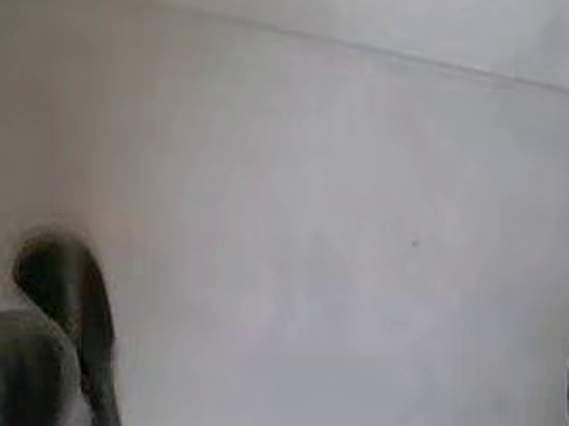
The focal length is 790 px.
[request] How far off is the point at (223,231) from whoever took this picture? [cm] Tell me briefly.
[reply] The estimated depth of the point at (223,231) from the camera is 61.0 centimetres.
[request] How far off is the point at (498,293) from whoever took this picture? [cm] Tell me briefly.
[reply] The estimated depth of the point at (498,293) from the camera is 64.3 centimetres.
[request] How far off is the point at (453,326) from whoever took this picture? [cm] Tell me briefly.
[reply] The estimated depth of the point at (453,326) from the camera is 63.6 centimetres.
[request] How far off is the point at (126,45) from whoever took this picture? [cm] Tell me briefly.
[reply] The estimated depth of the point at (126,45) from the camera is 59.8 centimetres.
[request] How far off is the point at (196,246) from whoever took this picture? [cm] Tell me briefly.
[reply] The estimated depth of the point at (196,246) from the camera is 60.7 centimetres.
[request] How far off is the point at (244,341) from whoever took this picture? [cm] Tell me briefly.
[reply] The estimated depth of the point at (244,341) from the camera is 61.1 centimetres.
